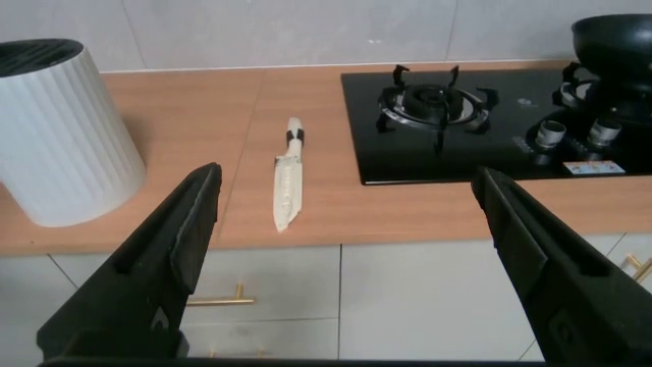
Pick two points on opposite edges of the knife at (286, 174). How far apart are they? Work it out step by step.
Actual size ≈ 4.2 cm
Opposite edges: (274, 174), (302, 175)
Size in the image = √((302 - 274)² + (175 - 174)²) = 28 px
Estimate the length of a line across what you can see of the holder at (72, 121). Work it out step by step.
Actual size ≈ 23.3 cm
Opposite edges: (72, 40), (72, 224)
Size in the image = 224 - 40 = 184 px
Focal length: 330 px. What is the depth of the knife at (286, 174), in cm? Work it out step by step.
Distance = focal length × actual size / size in the image = 330 × 4.2 / 28 = 49.5 cm
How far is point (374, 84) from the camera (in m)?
0.747
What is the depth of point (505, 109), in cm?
66.7
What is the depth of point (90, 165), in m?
0.410
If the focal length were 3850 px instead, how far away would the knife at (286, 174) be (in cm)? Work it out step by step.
Distance = focal length × actual size / size in the image = 3850 × 4.2 / 28 = 577.5 cm
